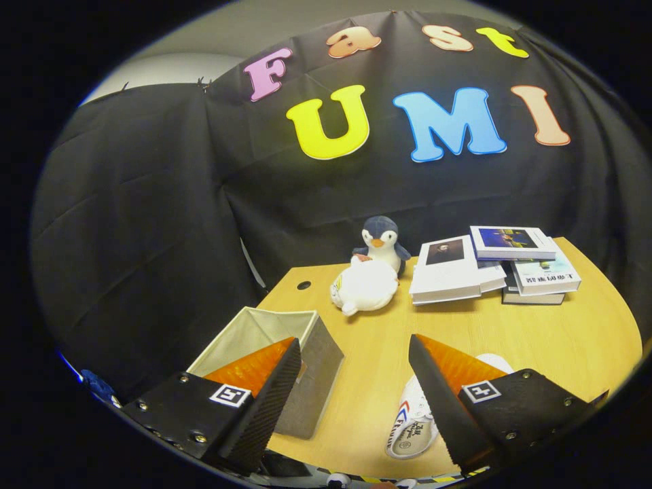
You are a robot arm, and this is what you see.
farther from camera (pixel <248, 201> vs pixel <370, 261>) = pixel <248, 201>
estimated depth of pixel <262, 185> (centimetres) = 95.8
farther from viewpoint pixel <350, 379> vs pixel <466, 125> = pixel <466, 125>
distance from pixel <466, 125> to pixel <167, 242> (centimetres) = 124.1
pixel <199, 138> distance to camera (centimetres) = 84.7
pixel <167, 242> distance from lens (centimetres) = 76.8
